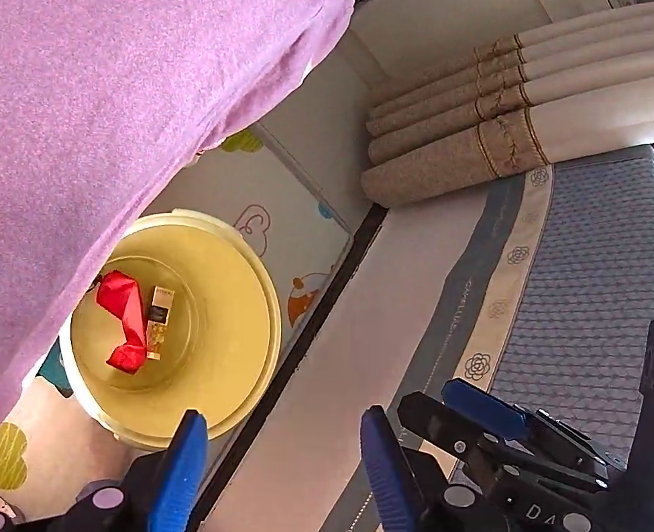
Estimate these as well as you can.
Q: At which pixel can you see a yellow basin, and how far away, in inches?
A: [246, 299], 22.9 inches
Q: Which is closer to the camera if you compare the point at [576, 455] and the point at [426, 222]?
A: The point at [576, 455].
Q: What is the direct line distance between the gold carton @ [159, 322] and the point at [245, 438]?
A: ~11.4 inches.
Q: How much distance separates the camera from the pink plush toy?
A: Can't see any pink plush toy.
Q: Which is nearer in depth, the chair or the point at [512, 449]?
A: Chair not found.
